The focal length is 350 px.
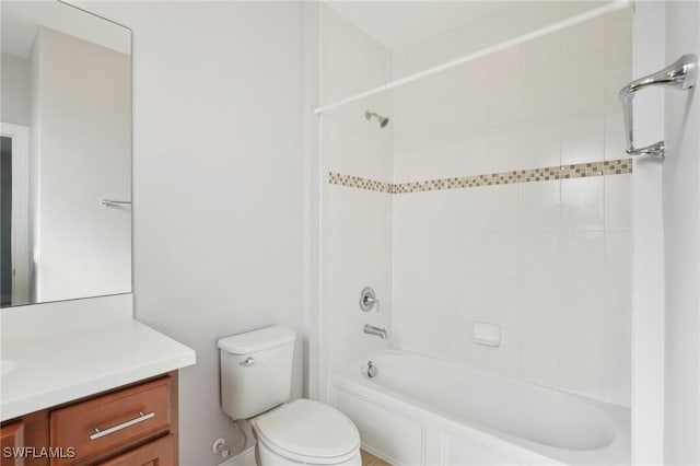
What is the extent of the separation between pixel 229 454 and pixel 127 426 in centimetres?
101

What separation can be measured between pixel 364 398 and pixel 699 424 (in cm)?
151

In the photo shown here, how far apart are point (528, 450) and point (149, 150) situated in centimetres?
194

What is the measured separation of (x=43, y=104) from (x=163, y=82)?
1.39ft

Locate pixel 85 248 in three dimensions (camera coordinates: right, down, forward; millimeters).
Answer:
(-980, 59, 1305)

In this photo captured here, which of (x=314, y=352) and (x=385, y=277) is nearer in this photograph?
(x=314, y=352)

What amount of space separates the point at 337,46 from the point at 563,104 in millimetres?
1352

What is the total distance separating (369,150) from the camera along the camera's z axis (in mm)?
2432

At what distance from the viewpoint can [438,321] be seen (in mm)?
2400

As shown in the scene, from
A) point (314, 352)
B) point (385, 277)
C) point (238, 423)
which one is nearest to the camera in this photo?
point (238, 423)

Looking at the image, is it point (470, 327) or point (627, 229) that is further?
point (470, 327)

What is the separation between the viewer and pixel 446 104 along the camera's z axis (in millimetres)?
2363

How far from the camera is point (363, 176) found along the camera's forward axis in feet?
7.82

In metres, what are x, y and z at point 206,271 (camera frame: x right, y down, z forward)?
(-0.66, 0.18, 1.62)

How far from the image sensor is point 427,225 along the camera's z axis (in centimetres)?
246

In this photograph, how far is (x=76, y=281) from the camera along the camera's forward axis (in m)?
1.27

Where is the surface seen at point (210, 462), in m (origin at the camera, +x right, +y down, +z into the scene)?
(-0.65, 1.07, 1.64)

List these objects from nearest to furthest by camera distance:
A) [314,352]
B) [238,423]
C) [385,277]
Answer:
[238,423]
[314,352]
[385,277]

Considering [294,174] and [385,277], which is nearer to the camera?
[294,174]

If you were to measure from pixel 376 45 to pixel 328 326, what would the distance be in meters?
1.97

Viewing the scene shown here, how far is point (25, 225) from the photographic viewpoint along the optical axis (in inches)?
46.2

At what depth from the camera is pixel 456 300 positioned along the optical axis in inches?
91.2

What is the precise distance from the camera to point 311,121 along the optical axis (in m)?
2.02
